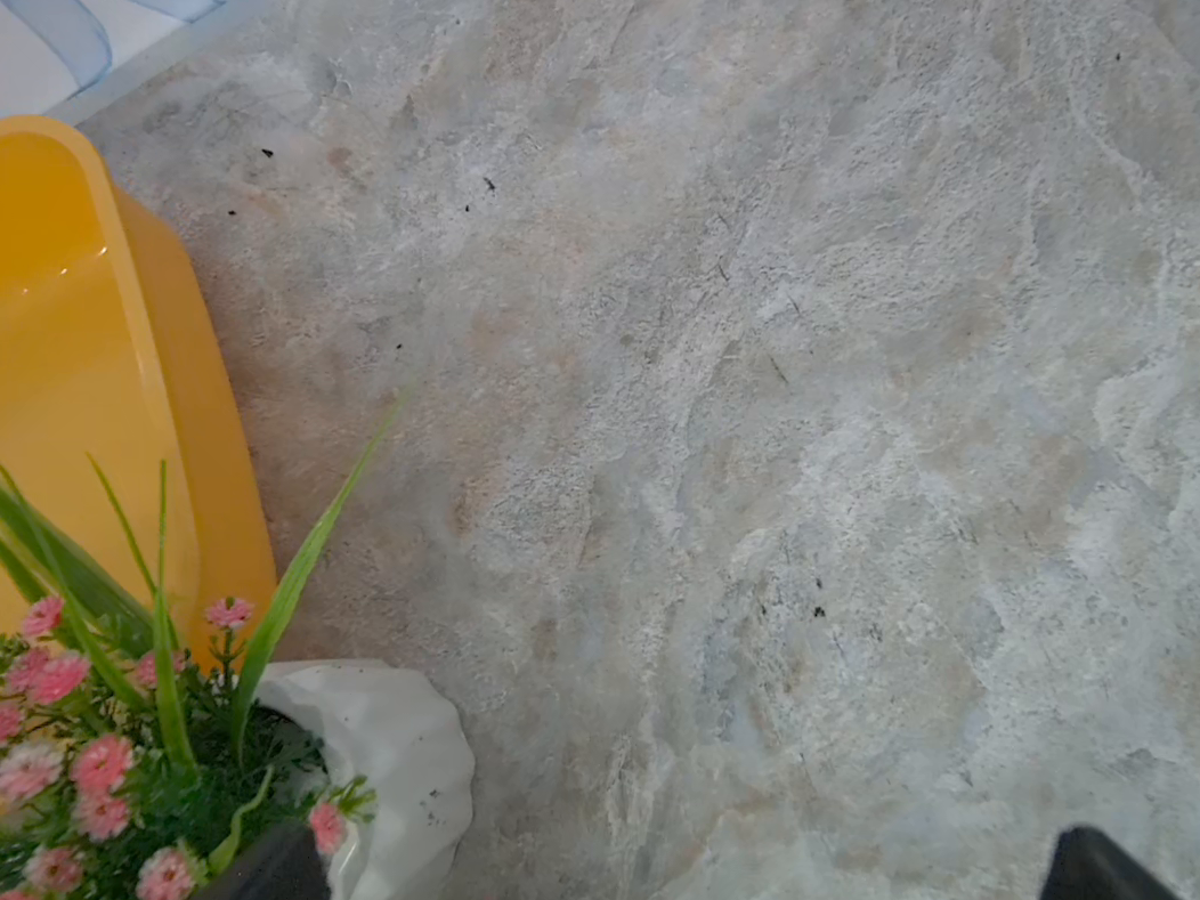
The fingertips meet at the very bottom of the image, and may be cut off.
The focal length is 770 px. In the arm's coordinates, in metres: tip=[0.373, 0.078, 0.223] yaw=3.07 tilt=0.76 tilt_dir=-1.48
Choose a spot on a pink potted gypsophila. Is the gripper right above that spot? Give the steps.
Pink potted gypsophila: at (106, 780)
Spot straight below the gripper: (784, 739)
Offset right in the picture: about -0.134 m
Offset up in the picture: about 0.001 m
Picture right, in the arm's axes = (cos(yaw), sin(yaw)) = (cos(3.07), sin(3.07)) = (-0.997, 0.072)
Picture up, in the arm's axes = (-sin(yaw), cos(yaw)) = (-0.072, -0.997)
Move = offset right * picture right + offset up * picture up = -0.134 * (-0.997, 0.072) + 0.001 * (-0.072, -0.997) = (0.134, -0.011) m
New position = tip + move = (0.373, 0.078) + (0.134, -0.011) = (0.507, 0.067) m
Distance to move = sqrt(0.134^2 + (-0.011)^2) = 0.134 m
Lined up (within 0.02 m)? 0.134 >= 0.02, so no
